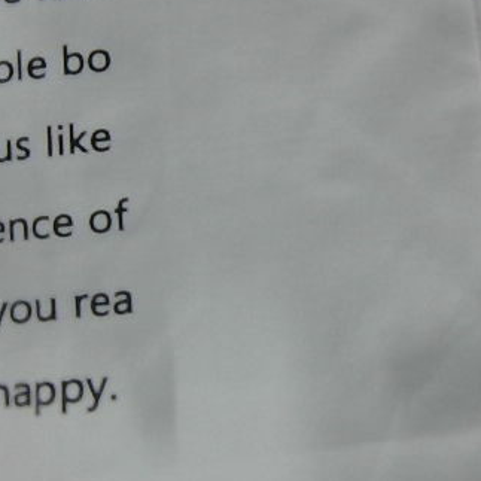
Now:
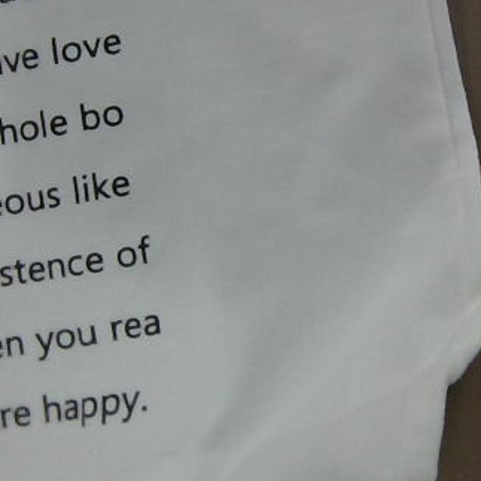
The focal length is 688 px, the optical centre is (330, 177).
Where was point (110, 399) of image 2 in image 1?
[72, 385]
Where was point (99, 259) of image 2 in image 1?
[68, 222]
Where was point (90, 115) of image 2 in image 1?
[73, 58]
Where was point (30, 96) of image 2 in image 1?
[8, 33]
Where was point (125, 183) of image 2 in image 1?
[106, 137]
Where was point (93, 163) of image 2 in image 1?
[71, 112]
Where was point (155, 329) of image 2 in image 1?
[126, 308]
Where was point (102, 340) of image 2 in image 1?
[62, 316]
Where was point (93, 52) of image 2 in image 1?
out of view
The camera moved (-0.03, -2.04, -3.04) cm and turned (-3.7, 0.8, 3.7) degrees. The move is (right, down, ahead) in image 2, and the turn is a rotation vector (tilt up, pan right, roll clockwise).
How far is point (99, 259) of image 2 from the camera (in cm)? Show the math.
Match in image 1: (68, 222)
Lens distortion: small
With the camera's turn undone = (68, 222) rotated by (3.7, -0.8, -3.7) degrees = (60, 195)
Disparity in y = 195 - 259 = -64 px
Pixels from centre = 195 - 177 = 18 px
Depth = (focal length * move down - pixels from centre * move ahead) / disparity = (688 * (-2.04) - 18 * (-3.04)) / (-64) = (-1403.52 - (-54.72)) / (-64) = -1348.8 / (-64) = 21.1 cm
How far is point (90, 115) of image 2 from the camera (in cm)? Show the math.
Match in image 1: (73, 58)
Lens distortion: small
With the camera's turn undone = (73, 58) rotated by (3.7, -0.8, -3.7) degrees = (50, 28)
Disparity in y = 28 - 115 = -87 px
Pixels from centre = 28 - 177 = -149 px
Depth = (focal length * move down - pixels from centre * move ahead) / disparity = (688 * (-2.04) - (-149) * (-3.04)) / (-87) = (-1403.52 - 452.96) / (-87) = -1856.48 / (-87) = 21.3 cm
